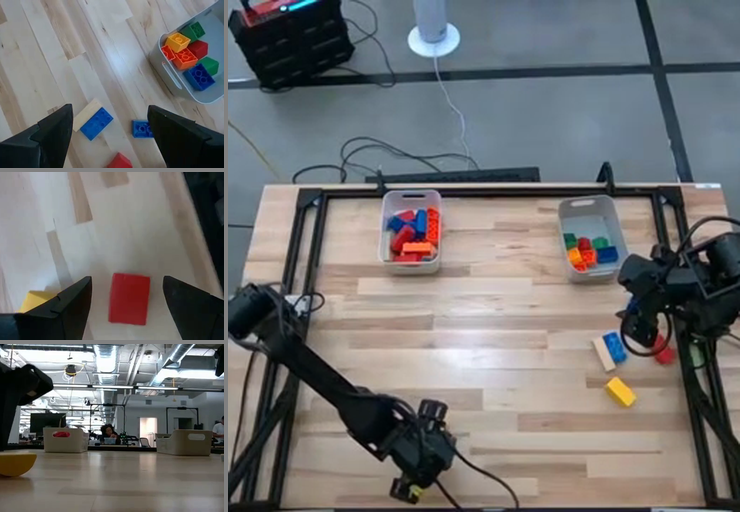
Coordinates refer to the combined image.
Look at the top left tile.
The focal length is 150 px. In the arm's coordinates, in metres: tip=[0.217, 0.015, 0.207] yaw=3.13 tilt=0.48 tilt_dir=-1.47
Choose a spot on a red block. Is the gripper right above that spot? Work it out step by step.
Red block: at (119, 160)
Going straight down, the gripper lands at: (108, 106)
Offset right in the image ≈ 0.020 m
Offset up in the image ≈ -0.103 m
Image right, in the arm's axes = (cos(yaw), sin(yaw)) = (cos(3.13), sin(3.13)) = (-1.000, 0.012)
Image up, in the arm's axes = (-sin(yaw), cos(yaw)) = (-0.012, -1.000)
Move = offset right × image right + offset up × image up = 0.020 × (-1.000, 0.012) + (-0.103) × (-0.012, -1.000) = (-0.019, 0.103) m
Goal = tip + move = (0.217, 0.015) + (-0.019, 0.103) = (0.198, 0.118) m
Length of the move = √((-0.019)² + 0.103²) = 0.105 m
Lined up (within 0.02 m)? 0.105 ≥ 0.02, so no
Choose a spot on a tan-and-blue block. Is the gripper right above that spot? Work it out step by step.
Tan-and-blue block: at (93, 122)
Going straight down, the gripper lands at: (108, 106)
Offset right in the image ≈ -0.031 m
Offset up in the image ≈ -0.032 m
Image right, in the arm's axes = (cos(yaw), sin(yaw)) = (cos(3.13), sin(3.13)) = (-1.000, 0.012)
Image up, in the arm's axes = (-sin(yaw), cos(yaw)) = (-0.012, -1.000)
Move = offset right × image right + offset up × image up = -0.031 × (-1.000, 0.012) + (-0.032) × (-0.012, -1.000) = (0.031, 0.032) m
Goal = tip + move = (0.217, 0.015) + (0.031, 0.032) = (0.248, 0.047) m
Length of the move = √(0.031² + 0.032²) = 0.045 m
Lined up (within 0.02 m)? 0.045 ≥ 0.02, so no
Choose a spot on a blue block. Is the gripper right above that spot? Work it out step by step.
Blue block: at (142, 128)
Going straight down, the gripper lands at: (108, 106)
Offset right in the image ≈ 0.067 m
Offset up in the image ≈ -0.044 m
Image right, in the arm's axes = (cos(yaw), sin(yaw)) = (cos(3.13), sin(3.13)) = (-1.000, 0.012)
Image up, in the arm's axes = (-sin(yaw), cos(yaw)) = (-0.012, -1.000)
Move = offset right × image right + offset up × image up = 0.067 × (-1.000, 0.012) + (-0.044) × (-0.012, -1.000) = (-0.066, 0.045) m
Goal = tip + move = (0.217, 0.015) + (-0.066, 0.045) = (0.151, 0.060) m
Length of the move = √((-0.066)² + 0.045²) = 0.080 m
Lined up (within 0.02 m)? 0.080 ≥ 0.02, so no
